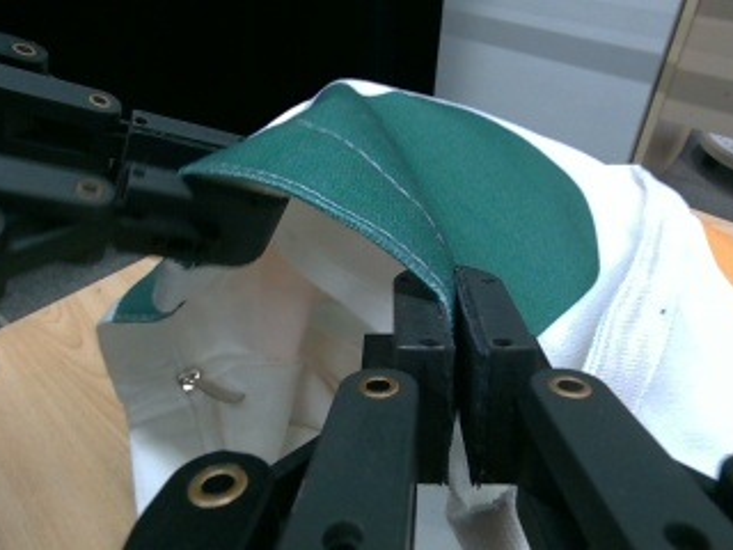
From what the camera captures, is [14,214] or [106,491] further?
[106,491]

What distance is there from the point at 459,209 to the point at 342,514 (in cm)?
10.6

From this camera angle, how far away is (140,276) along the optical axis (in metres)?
0.41

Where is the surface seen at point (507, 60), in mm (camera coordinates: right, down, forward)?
(433, -657, 1494)

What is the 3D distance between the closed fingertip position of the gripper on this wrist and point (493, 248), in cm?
3.2

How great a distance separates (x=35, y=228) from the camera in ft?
0.35

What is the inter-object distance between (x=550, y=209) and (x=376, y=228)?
9.1cm

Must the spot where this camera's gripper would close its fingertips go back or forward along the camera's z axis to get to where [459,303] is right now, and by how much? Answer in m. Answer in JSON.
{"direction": "back", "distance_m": 0.019}

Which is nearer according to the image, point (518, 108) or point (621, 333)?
point (621, 333)

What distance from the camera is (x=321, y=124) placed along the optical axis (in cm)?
11.6

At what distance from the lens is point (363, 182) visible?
0.326 ft

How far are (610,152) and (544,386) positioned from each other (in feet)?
5.11

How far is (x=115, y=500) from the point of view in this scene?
0.886 feet

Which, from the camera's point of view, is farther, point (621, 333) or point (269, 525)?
point (621, 333)

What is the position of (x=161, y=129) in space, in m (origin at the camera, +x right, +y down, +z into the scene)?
(-0.055, -0.039, 0.137)

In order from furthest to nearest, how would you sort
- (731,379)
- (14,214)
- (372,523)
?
(731,379) > (14,214) > (372,523)

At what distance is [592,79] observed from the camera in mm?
1350

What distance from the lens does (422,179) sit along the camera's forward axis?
146 millimetres

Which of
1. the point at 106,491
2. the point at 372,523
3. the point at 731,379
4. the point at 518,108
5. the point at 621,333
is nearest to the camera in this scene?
the point at 372,523

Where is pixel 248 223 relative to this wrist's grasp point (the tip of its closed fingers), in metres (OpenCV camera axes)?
(-0.044, -0.018, 0.006)

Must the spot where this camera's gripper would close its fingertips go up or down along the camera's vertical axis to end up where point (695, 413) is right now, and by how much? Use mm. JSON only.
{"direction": "down", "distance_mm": 36}

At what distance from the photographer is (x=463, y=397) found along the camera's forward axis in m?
0.08

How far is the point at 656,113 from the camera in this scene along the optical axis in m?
1.30

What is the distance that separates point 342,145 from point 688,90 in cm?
146.9

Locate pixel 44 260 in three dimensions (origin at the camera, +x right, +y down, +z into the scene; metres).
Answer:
(-0.067, -0.003, 0.108)

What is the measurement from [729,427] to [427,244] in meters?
0.12

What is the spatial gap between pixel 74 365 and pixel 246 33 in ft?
3.01
